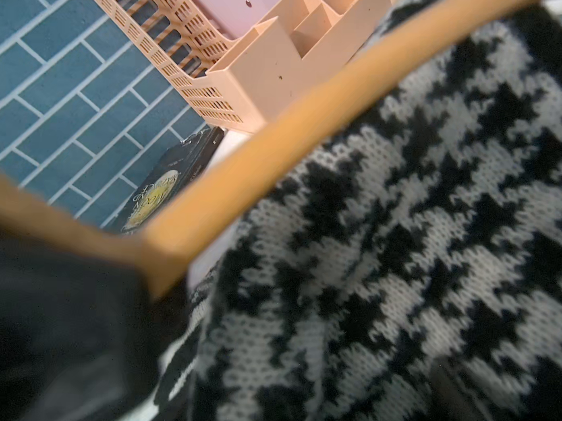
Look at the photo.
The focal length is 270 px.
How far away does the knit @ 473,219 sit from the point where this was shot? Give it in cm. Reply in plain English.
About 8.1 cm.

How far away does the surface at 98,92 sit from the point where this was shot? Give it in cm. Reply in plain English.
About 52.1 cm.

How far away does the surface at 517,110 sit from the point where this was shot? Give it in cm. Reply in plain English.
About 7.6 cm.

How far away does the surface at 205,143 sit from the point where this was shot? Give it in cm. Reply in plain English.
About 46.6 cm.

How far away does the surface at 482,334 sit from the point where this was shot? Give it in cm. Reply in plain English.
About 7.3 cm.

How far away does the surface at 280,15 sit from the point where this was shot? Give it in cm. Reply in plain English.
About 36.1 cm.

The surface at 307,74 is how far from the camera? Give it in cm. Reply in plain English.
Somewhere near 33.7 cm.

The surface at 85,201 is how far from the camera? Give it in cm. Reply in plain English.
The surface at 85,201 sits about 55.9 cm away.

